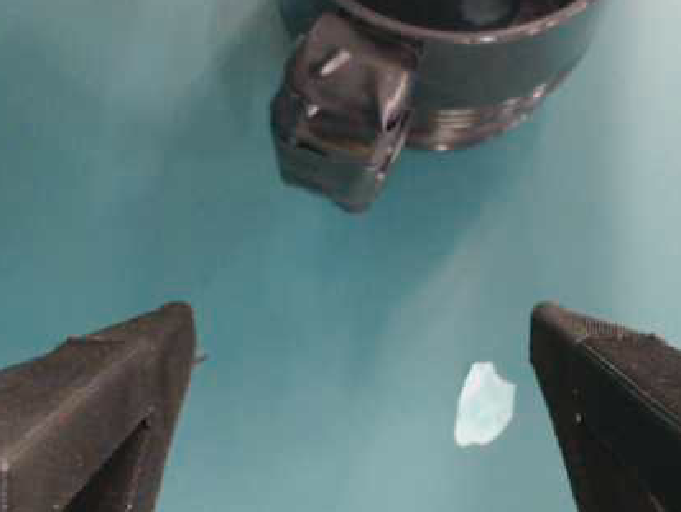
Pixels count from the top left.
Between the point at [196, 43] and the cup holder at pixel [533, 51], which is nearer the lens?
That's the cup holder at pixel [533, 51].
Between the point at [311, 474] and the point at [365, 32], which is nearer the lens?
That's the point at [365, 32].
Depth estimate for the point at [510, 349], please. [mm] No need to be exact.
Estimated at 236 millimeters.
